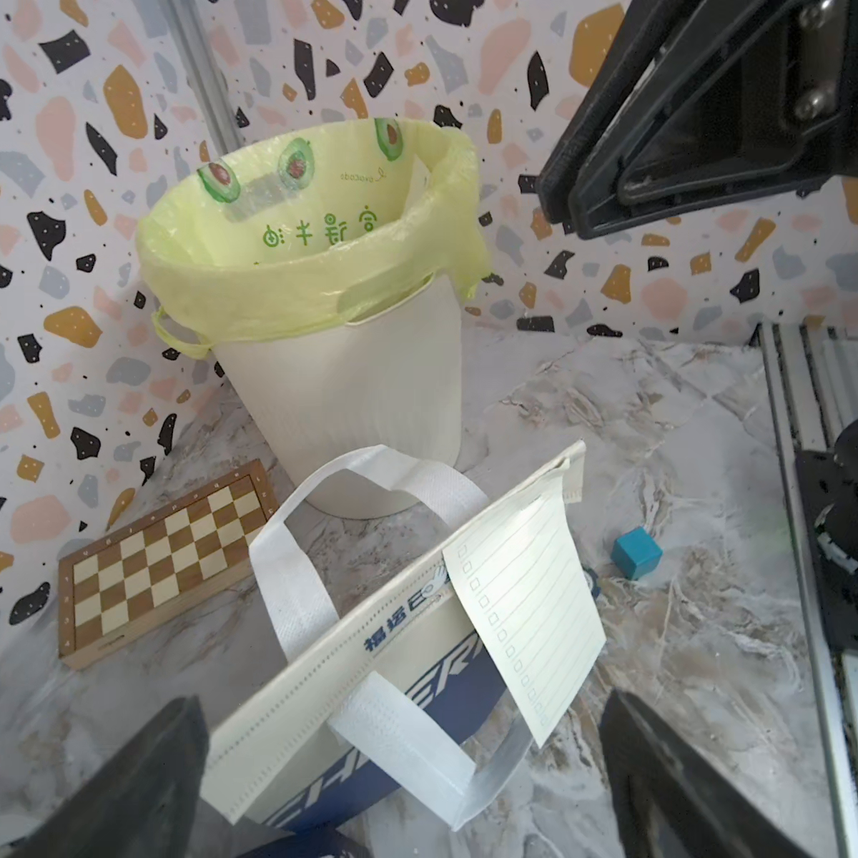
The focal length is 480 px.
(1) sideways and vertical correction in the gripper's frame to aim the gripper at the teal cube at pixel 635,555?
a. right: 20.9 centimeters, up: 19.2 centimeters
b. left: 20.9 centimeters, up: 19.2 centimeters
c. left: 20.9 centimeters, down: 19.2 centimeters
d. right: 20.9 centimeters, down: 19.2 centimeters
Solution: d.
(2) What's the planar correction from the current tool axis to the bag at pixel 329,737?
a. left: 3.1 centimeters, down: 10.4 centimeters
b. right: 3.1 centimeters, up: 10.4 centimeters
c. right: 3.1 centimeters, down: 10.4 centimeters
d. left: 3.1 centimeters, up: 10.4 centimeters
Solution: a.
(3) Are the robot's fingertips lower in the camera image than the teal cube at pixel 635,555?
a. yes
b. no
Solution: a.
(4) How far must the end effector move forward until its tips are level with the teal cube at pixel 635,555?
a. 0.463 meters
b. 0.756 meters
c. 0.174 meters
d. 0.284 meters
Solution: d.
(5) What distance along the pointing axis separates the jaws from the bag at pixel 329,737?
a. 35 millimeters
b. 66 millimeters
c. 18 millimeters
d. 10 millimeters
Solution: b.
